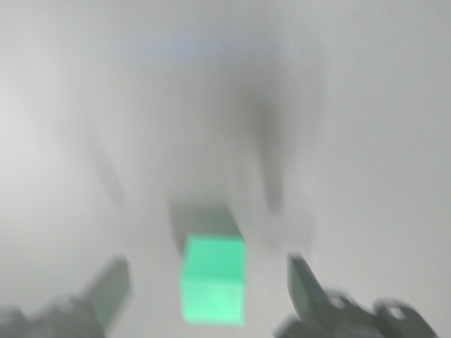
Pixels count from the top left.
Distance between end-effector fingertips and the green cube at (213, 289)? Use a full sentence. The Euclidean distance from the gripper fingertips to the green cube at (213, 289) is 1.7 cm.
